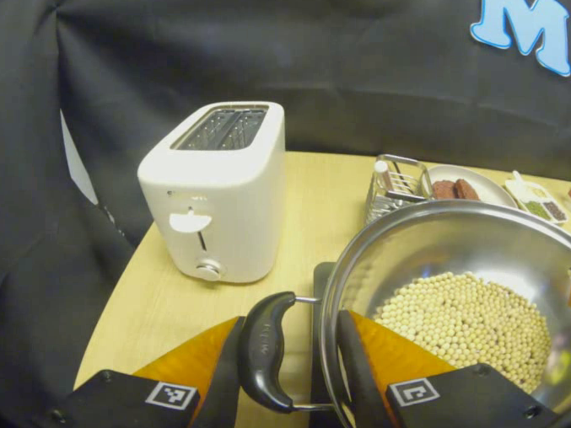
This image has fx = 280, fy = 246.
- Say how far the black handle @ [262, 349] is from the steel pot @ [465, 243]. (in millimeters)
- About 208 mm
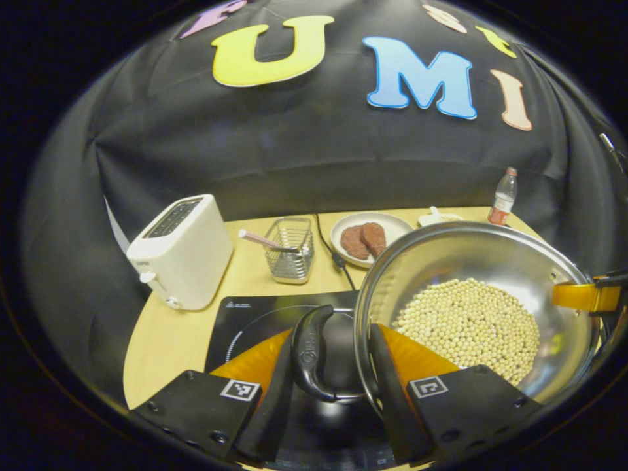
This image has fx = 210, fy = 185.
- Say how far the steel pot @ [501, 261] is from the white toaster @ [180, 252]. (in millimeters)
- About 488 mm
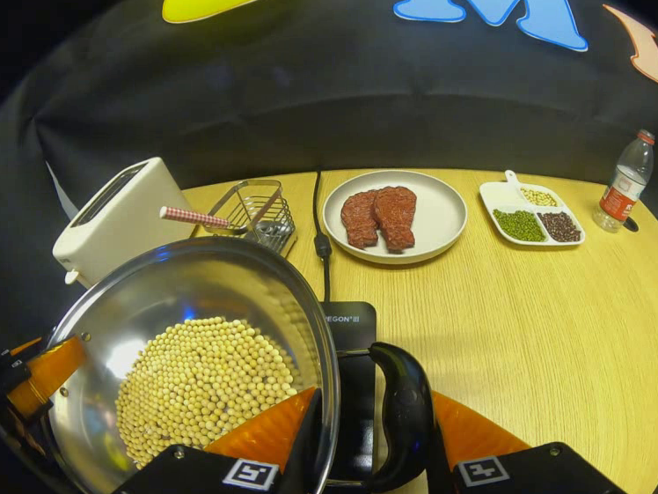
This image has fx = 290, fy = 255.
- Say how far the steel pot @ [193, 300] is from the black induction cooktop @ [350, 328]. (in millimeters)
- About 140 mm
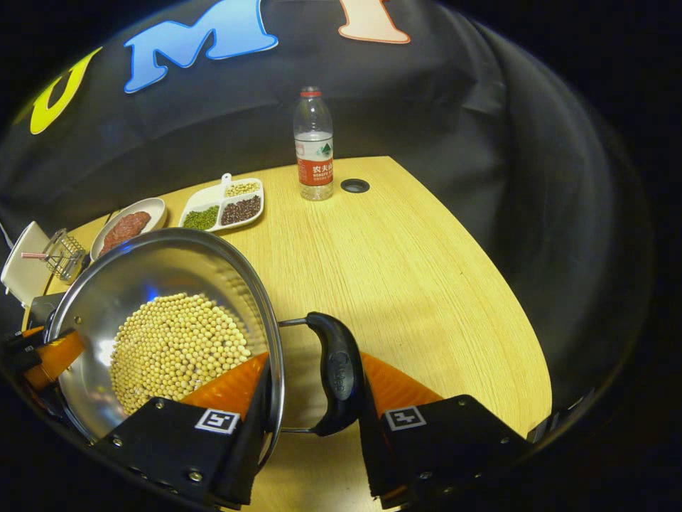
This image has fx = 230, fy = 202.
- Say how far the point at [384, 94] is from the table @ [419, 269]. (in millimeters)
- About 449 mm
